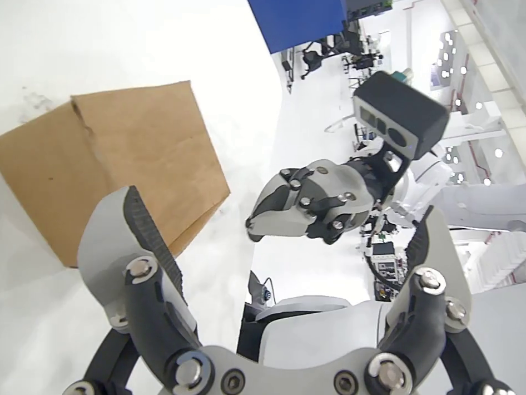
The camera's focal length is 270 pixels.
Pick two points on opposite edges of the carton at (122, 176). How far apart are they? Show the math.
Physical span ≈ 11.0 cm
Edge pixels: (26, 213), (212, 143)
Span in the image = √((212 − 26)² + (213 − 143)²) = 199 px
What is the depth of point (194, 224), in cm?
16.5
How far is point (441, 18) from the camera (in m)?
6.185
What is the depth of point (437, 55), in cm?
649.5
